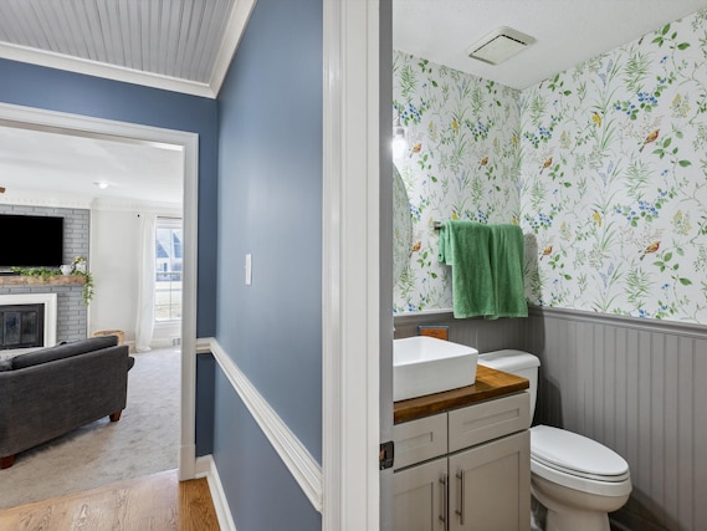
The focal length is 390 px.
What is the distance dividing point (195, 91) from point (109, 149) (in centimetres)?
166

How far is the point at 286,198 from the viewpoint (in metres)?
1.08

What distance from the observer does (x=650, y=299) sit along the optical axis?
6.11 ft

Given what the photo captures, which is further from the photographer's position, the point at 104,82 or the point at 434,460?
the point at 104,82

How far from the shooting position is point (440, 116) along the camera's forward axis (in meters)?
2.12

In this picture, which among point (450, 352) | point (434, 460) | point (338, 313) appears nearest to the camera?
point (338, 313)

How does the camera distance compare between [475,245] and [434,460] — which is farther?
[475,245]

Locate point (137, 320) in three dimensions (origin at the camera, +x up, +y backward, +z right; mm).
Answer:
(-871, -6124, -3448)

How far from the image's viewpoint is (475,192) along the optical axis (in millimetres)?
2239

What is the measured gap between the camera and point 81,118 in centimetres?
201

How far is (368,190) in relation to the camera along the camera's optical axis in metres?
0.76

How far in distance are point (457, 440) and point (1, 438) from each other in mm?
2899

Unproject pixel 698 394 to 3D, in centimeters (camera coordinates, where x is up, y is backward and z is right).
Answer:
(-55, -168, 148)

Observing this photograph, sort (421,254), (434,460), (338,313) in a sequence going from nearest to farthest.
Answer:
1. (338,313)
2. (434,460)
3. (421,254)

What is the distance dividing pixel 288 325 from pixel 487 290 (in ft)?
4.62

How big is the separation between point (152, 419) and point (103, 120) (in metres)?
2.50

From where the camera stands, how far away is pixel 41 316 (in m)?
5.52

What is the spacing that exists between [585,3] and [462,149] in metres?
0.80

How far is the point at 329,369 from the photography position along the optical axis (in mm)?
770

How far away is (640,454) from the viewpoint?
1.87 metres

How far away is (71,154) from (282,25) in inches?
137

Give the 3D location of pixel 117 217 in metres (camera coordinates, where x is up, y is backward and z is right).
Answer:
(0.76, -6.06, -3.73)

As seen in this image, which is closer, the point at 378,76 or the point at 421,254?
the point at 378,76
